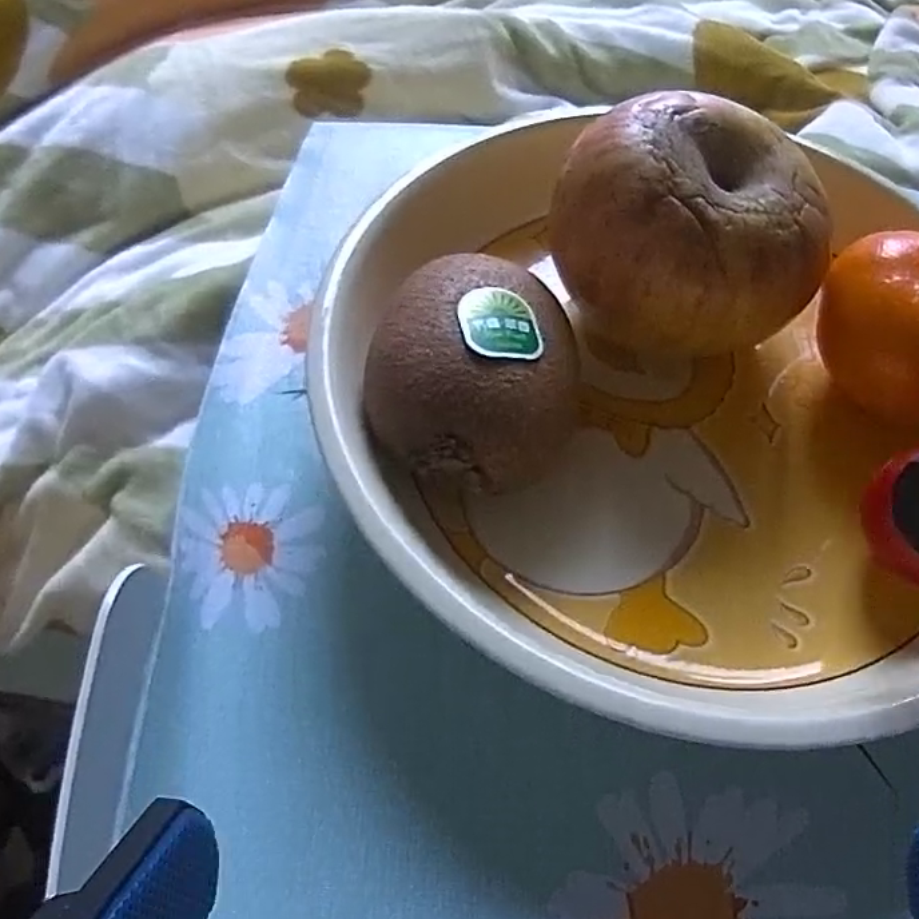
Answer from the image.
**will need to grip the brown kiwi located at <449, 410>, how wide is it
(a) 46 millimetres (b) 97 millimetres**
(a) 46 millimetres

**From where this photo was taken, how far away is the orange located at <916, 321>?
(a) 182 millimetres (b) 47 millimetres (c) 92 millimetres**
(a) 182 millimetres

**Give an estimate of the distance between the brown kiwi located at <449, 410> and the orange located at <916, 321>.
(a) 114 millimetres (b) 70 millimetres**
(a) 114 millimetres

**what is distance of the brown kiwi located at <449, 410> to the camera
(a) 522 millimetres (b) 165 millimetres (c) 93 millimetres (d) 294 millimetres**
(b) 165 millimetres

